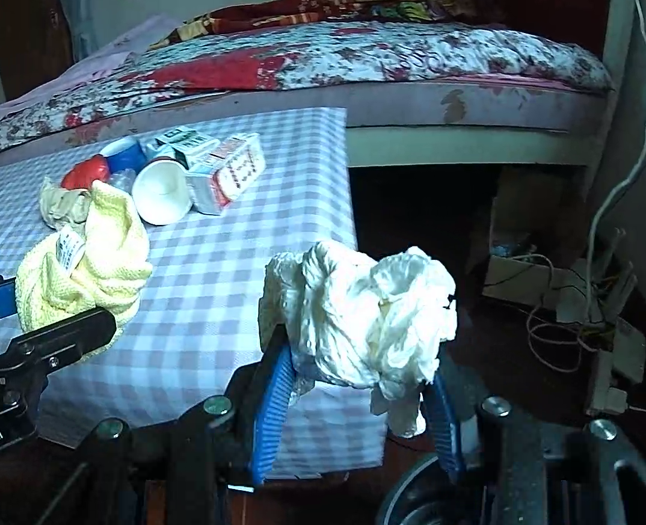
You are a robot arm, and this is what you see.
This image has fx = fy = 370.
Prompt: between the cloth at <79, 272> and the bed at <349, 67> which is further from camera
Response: the bed

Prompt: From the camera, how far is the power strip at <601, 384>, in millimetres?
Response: approximately 544 millimetres

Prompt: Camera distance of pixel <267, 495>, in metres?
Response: approximately 0.54 metres

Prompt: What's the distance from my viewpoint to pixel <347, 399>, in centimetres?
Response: approximately 25 centimetres

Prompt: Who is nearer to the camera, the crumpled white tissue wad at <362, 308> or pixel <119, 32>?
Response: the crumpled white tissue wad at <362, 308>

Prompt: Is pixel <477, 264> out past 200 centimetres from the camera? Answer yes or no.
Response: no

